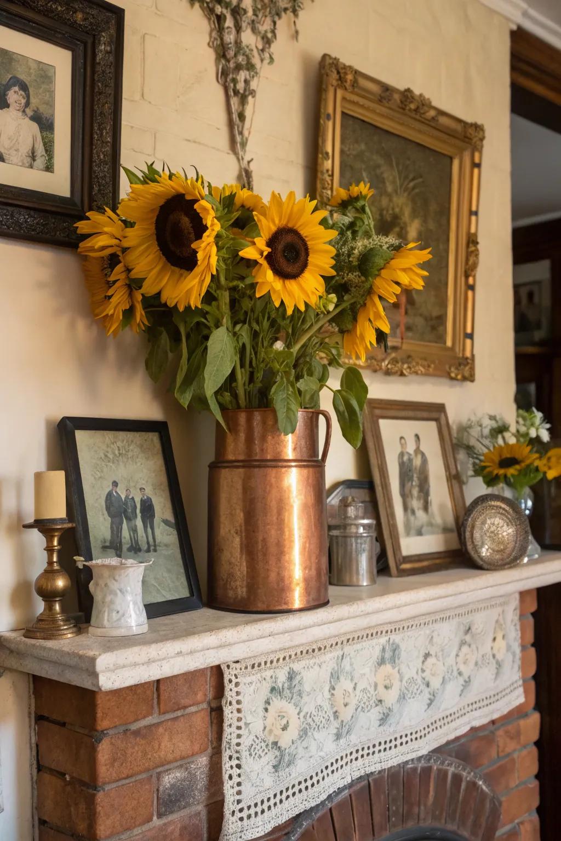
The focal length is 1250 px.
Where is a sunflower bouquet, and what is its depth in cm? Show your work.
Position in the image: (248, 290)
Edges: (79, 247), (387, 326)
Size in the image = sqrt((387 - 79)^2 + (326 - 247)^2) = 318 px
Physical size ≈ 41.6 cm
Depth = focal length * physical size / size in the image = 1250 * 41.6 / 318 = 163.5 cm
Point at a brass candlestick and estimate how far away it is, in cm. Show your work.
Position in the image: (52, 586)
Edges: (50, 520), (53, 638)
Size in the image = sqrt((53 - 50)^2 + (638 - 520)^2) = 118 px
Physical size ≈ 14.4 cm
Depth = focal length * physical size / size in the image = 1250 * 14.4 / 118 = 152.5 cm
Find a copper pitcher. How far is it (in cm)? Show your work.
Position in the image: (267, 513)
Edges: (265, 612), (271, 409)
Size in the image = sqrt((271 - 265)^2 + (612 - 409)^2) = 203 px
Physical size ≈ 27.1 cm
Depth = focal length * physical size / size in the image = 1250 * 27.1 / 203 = 166.9 cm
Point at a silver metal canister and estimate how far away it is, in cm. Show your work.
Position in the image: (353, 544)
Edges: (353, 496), (353, 586)
Size in the image = 586 - 496 = 90 px
Physical size ≈ 13.6 cm
Depth = focal length * physical size / size in the image = 1250 * 13.6 / 90 = 188.9 cm
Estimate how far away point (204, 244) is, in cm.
149.5
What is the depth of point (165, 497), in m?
1.705
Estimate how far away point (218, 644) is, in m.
1.535
